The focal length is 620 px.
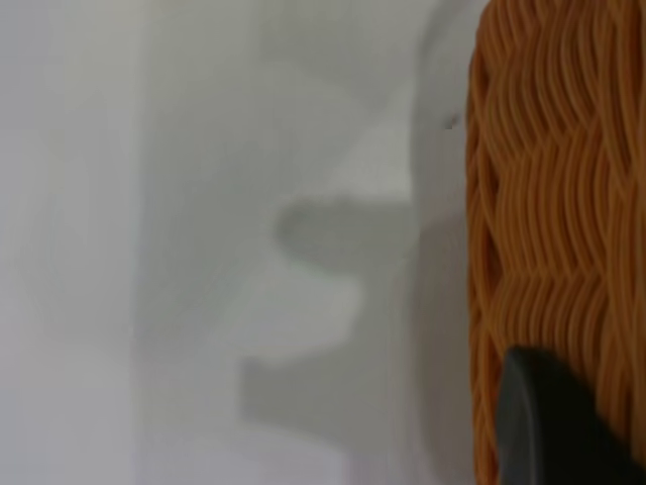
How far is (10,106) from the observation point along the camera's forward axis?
280 mm

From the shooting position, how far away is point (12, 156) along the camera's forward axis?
28.0 centimetres

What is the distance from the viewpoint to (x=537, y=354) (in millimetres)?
125

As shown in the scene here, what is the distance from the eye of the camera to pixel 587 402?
10.4 cm

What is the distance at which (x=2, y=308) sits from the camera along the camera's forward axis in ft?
0.930

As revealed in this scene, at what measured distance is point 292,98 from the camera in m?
0.268

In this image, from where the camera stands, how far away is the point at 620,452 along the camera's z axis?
93 millimetres

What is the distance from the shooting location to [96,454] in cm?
28.4

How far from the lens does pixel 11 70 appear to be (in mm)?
279
